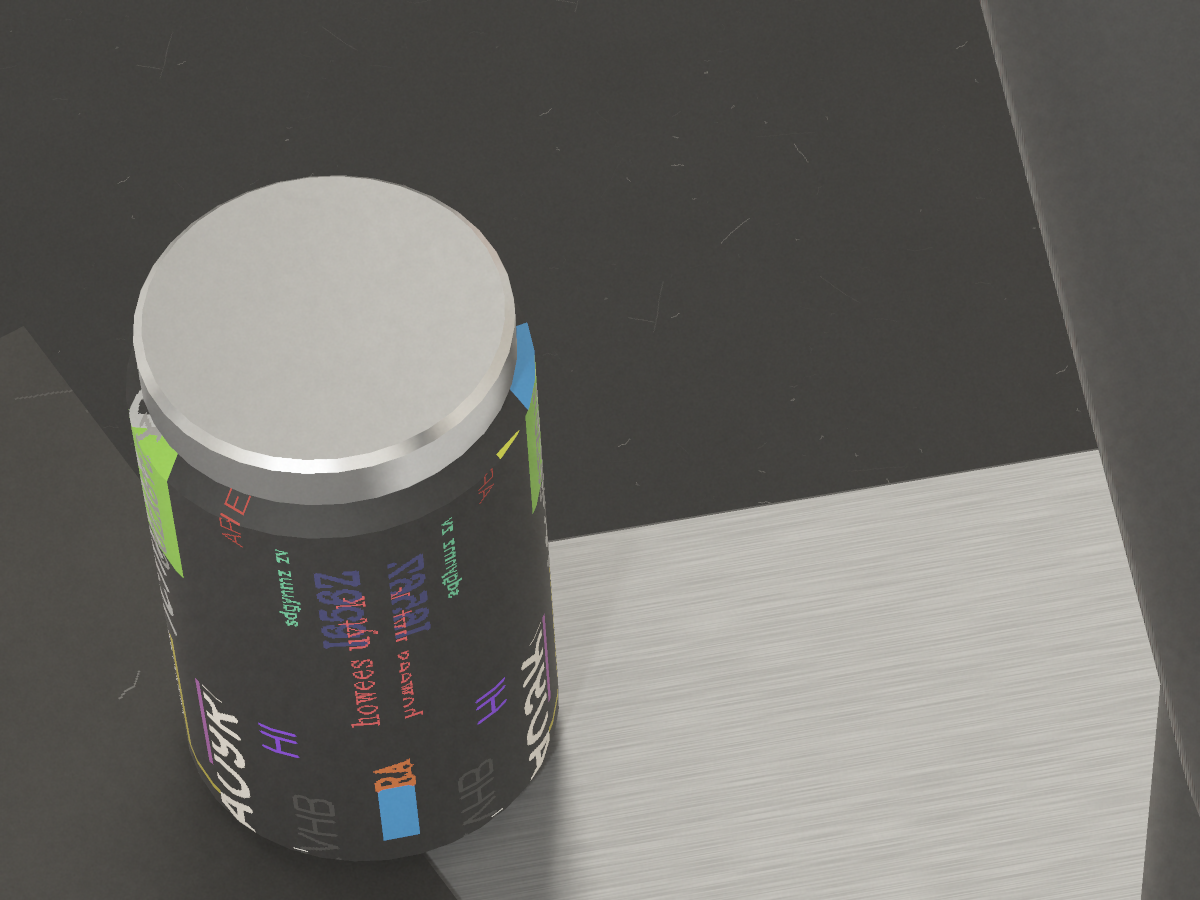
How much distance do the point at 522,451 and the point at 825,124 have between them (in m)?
1.472

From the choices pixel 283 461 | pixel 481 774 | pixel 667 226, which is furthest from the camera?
pixel 667 226

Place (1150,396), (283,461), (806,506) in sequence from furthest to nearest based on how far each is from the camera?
(806,506) → (283,461) → (1150,396)

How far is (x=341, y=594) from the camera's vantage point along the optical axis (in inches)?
41.44

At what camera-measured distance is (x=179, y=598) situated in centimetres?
108.5

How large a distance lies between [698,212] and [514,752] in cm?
136.6

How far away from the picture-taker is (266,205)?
41.98 inches

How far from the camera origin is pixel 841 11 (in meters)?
2.562

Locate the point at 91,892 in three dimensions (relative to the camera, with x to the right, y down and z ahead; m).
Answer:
(-0.118, 0.102, 1.141)

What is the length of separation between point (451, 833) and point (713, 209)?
4.486 feet

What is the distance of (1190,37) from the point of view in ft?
2.270

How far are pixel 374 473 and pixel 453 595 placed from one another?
0.050 meters

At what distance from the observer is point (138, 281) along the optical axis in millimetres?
2468

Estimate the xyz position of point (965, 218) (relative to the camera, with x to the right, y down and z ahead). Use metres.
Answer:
(0.184, -0.116, 2.474)

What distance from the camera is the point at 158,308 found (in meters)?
1.050

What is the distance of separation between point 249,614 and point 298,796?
69mm

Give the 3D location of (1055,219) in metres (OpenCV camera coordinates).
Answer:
(0.069, -0.035, 0.752)

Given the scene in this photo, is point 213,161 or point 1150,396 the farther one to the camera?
point 213,161

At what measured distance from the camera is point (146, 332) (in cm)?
104.6

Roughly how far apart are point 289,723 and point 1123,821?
199mm

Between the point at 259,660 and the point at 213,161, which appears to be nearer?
the point at 259,660

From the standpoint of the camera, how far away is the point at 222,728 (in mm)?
1114

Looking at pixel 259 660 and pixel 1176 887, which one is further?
pixel 259 660
